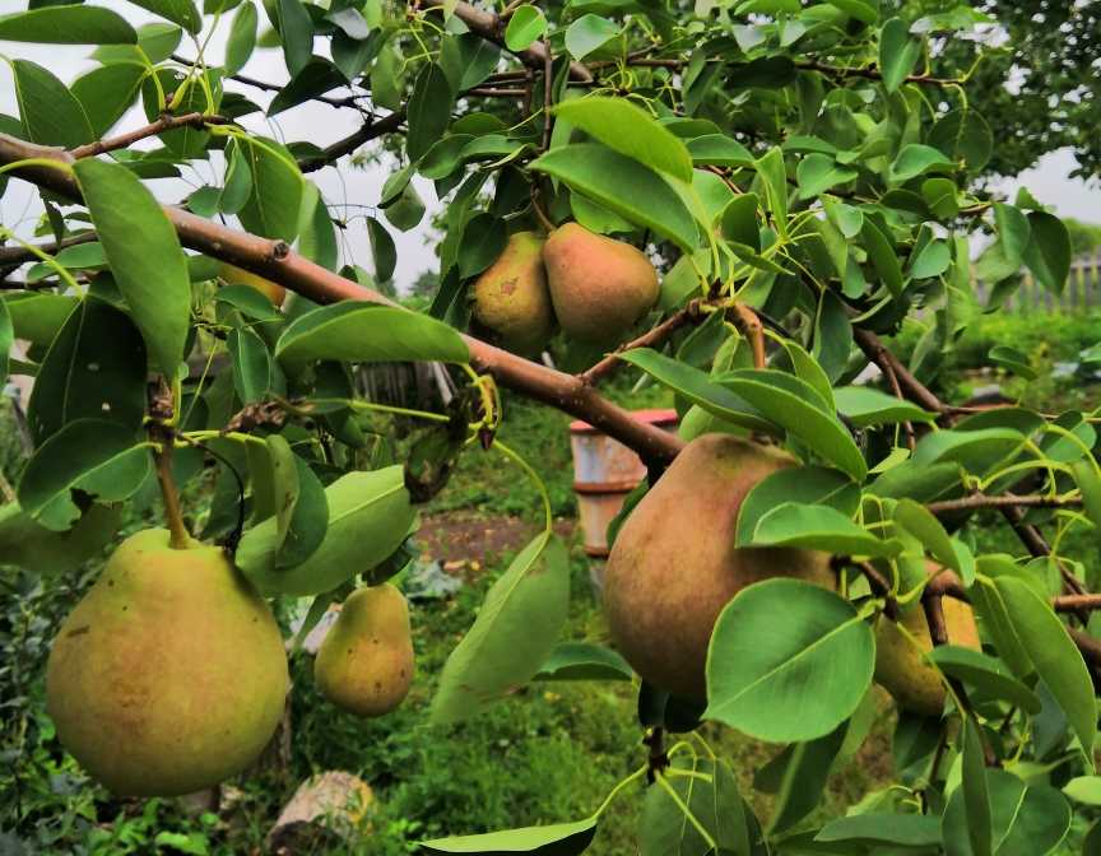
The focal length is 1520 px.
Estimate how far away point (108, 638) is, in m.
0.488
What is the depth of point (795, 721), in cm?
43.1
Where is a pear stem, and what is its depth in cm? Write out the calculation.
Position in the image: (165, 464)
Edges: (156, 387), (179, 549)
Apparent span = √((179 - 156)² + (549 - 387)²) = 164 px
True span ≈ 5.3 cm
Distance from the camera = focal length × true span / apparent span = 1520 × 5.3 / 164 = 49.1 cm
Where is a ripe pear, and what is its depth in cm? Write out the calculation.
Position in the image: (166, 671)
Edges: (145, 794), (189, 547)
Apparent span = √((189 - 145)² + (794 - 547)²) = 251 px
True span ≈ 8.1 cm
Distance from the camera = focal length × true span / apparent span = 1520 × 8.1 / 251 = 49.1 cm
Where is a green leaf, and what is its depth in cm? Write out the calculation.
Position in the image: (142, 257)
Edges: (101, 161), (175, 375)
Apparent span = √((175 - 101)² + (375 - 161)²) = 226 px
True span ≈ 6.7 cm
Distance from the camera = focal length × true span / apparent span = 1520 × 6.7 / 226 = 45.1 cm
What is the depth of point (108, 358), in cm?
47.6
